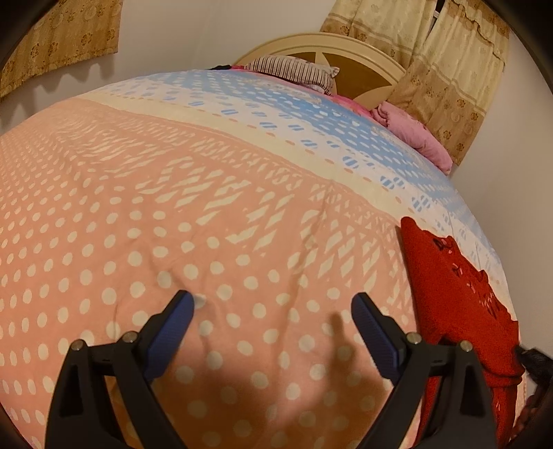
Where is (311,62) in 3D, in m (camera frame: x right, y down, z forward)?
(0.309, -1.247, 1.120)

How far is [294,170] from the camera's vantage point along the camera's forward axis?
0.232 m

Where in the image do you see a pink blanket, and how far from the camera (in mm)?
[411,135], 881 mm

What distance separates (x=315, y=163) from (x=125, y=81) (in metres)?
0.652

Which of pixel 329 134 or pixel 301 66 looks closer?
pixel 329 134

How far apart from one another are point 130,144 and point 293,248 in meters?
0.215

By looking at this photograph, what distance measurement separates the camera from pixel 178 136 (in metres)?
0.222

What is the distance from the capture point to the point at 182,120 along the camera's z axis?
0.255m

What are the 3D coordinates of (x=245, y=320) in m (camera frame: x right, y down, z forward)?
(-0.013, 0.047, 0.109)

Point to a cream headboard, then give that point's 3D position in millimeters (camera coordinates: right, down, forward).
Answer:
(356, 69), at (644, -1221, 1093)

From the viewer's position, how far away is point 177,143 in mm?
211

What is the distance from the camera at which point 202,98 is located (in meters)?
0.348

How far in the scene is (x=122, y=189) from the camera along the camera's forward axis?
14.0 centimetres

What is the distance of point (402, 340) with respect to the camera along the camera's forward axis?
0.065 meters

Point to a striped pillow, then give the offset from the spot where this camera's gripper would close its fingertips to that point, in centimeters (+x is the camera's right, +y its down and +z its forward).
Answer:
[294,67], offset (16.4, -112.8, 91.9)

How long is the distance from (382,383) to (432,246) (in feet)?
0.586

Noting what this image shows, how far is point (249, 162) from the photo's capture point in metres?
0.217

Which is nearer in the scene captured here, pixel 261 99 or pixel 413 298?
pixel 413 298

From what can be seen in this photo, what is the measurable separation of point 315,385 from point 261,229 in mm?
114

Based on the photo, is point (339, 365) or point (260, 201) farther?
point (260, 201)
